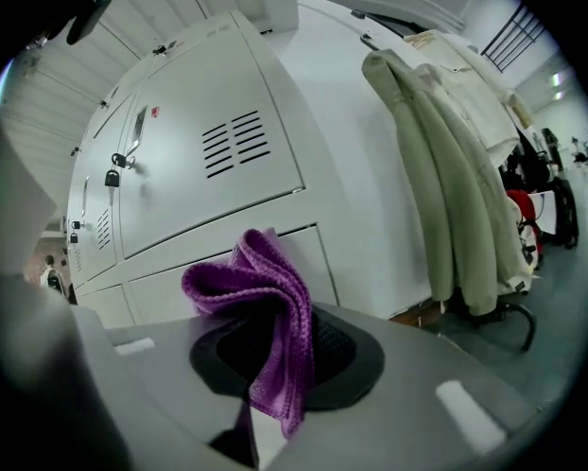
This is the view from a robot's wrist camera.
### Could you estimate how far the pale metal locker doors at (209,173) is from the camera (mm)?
122 millimeters

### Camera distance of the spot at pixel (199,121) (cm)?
12.3 centimeters

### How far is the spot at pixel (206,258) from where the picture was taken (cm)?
12.1 centimeters

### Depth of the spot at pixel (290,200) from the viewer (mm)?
117 millimeters

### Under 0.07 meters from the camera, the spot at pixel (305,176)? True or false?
False

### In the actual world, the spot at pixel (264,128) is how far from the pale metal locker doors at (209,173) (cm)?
7.0 centimeters

